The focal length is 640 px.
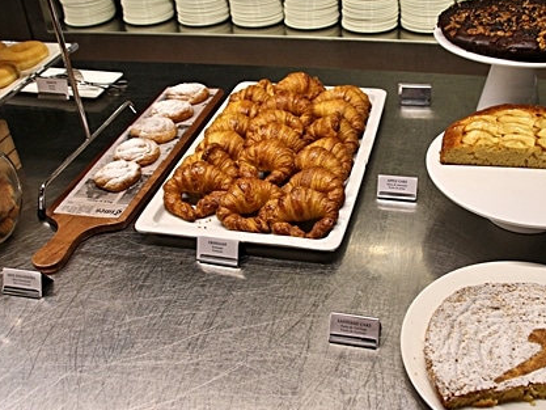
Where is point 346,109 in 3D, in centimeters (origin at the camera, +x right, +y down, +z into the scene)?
(20, -26, 171)

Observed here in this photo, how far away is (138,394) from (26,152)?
970 millimetres

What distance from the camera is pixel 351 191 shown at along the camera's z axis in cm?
149

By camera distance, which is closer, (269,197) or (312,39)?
(269,197)

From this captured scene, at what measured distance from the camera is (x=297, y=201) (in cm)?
138

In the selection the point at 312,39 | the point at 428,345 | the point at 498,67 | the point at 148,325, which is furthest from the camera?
the point at 312,39

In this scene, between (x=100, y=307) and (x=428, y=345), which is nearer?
(x=428, y=345)

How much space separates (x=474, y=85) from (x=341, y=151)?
26.7 inches

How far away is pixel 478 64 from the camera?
2.85 metres

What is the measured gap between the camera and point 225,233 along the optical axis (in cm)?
141

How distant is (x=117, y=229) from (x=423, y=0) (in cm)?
180

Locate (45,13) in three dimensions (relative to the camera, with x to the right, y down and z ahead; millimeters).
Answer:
(-1157, -974, 3321)

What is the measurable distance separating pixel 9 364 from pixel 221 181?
58cm

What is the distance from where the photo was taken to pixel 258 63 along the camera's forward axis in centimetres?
306

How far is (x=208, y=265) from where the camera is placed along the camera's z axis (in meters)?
1.41

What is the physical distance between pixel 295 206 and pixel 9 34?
266 centimetres

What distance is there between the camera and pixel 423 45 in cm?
280

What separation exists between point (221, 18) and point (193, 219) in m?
1.87

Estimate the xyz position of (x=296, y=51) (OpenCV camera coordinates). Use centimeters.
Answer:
(11, -72, 298)

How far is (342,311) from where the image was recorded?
4.11 ft

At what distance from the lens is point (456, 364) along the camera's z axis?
40.4 inches

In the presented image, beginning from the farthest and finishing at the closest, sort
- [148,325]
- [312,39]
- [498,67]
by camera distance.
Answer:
1. [312,39]
2. [498,67]
3. [148,325]

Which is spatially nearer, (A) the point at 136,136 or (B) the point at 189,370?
(B) the point at 189,370
